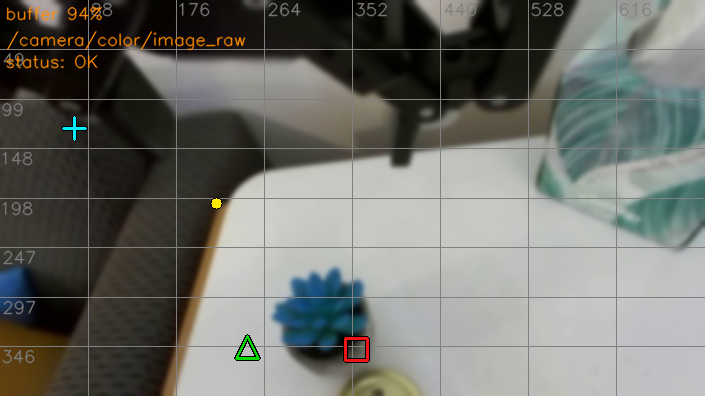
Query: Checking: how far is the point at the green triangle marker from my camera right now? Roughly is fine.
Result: 32 cm
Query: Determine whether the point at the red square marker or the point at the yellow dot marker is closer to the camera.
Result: the point at the red square marker
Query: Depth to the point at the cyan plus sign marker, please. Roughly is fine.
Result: 52 cm
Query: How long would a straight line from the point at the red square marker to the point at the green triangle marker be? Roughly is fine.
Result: 12 cm
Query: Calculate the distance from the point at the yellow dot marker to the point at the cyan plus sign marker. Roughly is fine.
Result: 20 cm
